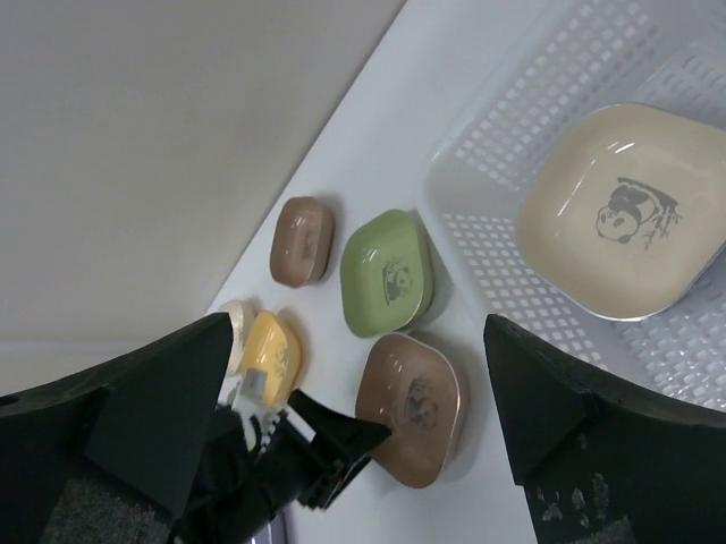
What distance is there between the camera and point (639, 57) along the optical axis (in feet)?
1.12

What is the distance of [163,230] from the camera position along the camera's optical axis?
2.672 ft

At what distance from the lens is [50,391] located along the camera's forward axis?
0.266 ft

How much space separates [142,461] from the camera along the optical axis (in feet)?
0.30

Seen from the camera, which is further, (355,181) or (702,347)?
(355,181)

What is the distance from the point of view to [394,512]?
1.636 feet

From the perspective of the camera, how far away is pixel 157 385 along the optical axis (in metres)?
0.10

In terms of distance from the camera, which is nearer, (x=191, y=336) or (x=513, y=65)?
(x=191, y=336)

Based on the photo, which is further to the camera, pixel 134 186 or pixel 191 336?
pixel 134 186

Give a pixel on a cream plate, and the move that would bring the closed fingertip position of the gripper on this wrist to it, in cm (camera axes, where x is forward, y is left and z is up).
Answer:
(613, 221), offset (20.6, -19.8, 5.7)

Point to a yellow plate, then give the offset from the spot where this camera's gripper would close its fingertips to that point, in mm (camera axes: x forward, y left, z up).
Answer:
[269, 354], offset (615, 172, -128)

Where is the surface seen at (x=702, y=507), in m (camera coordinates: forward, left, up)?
(0.055, -0.041, -0.030)

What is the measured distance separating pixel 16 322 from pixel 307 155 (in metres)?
0.67

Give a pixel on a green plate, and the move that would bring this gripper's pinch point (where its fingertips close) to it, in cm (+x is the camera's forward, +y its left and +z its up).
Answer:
(389, 272), offset (41.5, -2.7, 1.4)

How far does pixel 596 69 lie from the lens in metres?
0.35

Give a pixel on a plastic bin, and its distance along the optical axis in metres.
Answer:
(482, 170), 0.398 metres

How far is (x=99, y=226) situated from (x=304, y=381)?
1.469 feet

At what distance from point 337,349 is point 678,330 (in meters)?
0.42

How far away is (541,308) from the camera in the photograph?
1.148 ft

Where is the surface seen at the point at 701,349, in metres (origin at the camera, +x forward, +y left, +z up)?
(0.303, -0.226, -0.056)

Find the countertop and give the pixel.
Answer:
[374,147]

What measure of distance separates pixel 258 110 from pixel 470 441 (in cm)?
56.3
